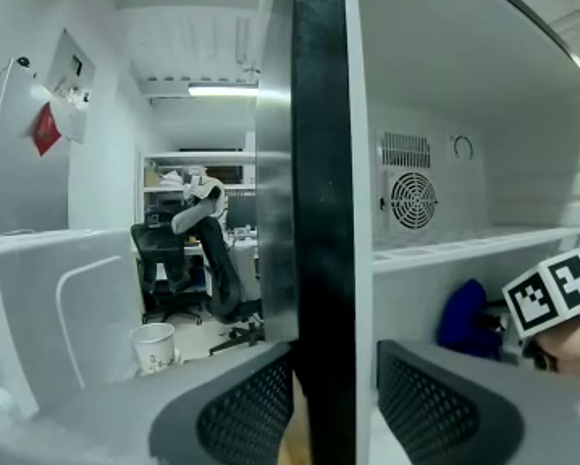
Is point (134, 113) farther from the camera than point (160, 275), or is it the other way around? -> point (134, 113)
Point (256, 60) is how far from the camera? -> 2.62 metres
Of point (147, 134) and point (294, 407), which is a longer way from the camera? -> point (147, 134)
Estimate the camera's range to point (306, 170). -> 0.08 metres
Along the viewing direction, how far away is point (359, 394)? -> 0.09 metres
